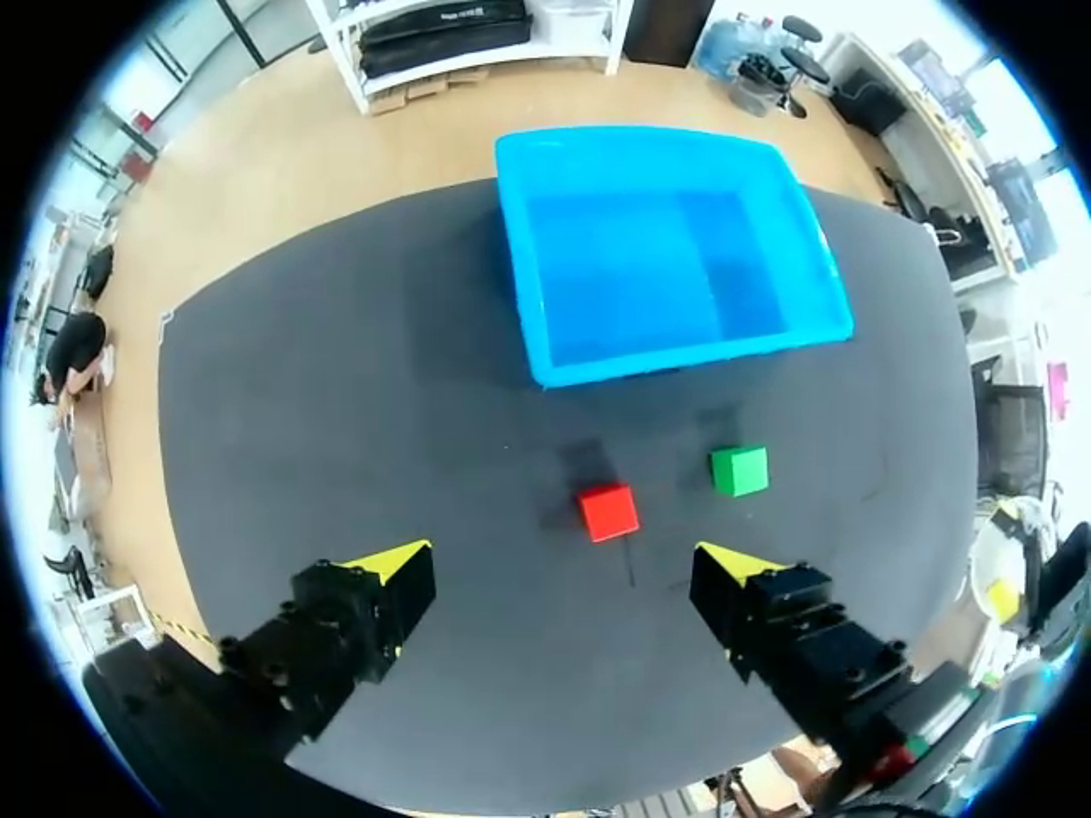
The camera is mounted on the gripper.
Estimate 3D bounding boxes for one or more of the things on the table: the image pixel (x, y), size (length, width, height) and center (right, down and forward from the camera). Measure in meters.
1. green cube: [737, 472], [0.031, 0.031, 0.030], [0.135, 0.042, 0.225] m
2. blue plastic bin: [634, 249], [0.232, 0.171, 0.073], [0.092, -0.112, 0.214] m

